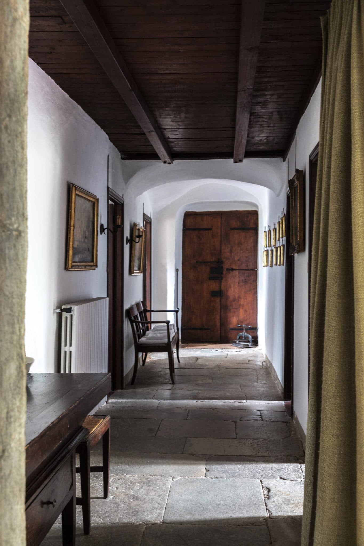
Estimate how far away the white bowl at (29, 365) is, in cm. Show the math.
Edge pixels: (27, 356), (27, 374)
True size ≈ 7.6 cm
Size in pixels = 374 − 356 = 18 px
Focal length ≈ 490 px
Distance = focal length × true size ÷ size in pixels = 490 × 7.6 ÷ 18 = 206.9 cm
